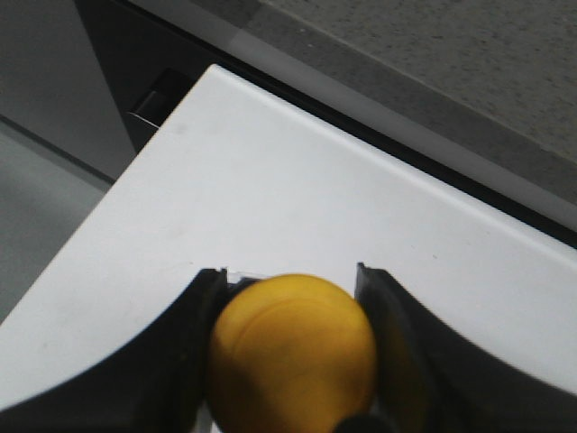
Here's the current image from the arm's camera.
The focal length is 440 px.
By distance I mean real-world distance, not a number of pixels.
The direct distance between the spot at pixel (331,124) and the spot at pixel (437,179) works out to 10.7 cm.
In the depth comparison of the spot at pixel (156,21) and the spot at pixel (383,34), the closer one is the spot at pixel (383,34).
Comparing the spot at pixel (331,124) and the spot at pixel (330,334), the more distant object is the spot at pixel (331,124).
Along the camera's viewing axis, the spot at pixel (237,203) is 36.4 cm out.
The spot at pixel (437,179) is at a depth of 39.4 cm.
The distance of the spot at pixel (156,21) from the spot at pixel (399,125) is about 25.0 cm.
